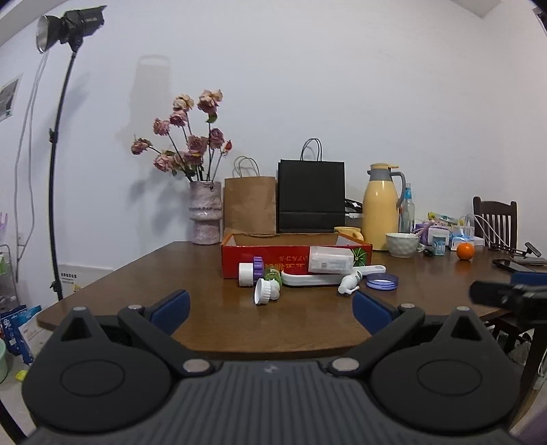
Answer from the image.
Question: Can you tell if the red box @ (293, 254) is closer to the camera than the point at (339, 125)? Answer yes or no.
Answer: yes

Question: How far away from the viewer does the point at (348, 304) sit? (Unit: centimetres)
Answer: 38.8 cm

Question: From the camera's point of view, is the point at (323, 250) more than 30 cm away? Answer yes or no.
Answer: yes

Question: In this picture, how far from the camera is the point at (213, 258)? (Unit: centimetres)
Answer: 72.1 cm

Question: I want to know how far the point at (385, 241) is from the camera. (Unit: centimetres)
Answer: 83.3 cm

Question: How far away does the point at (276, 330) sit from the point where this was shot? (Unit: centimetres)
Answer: 30.9 cm

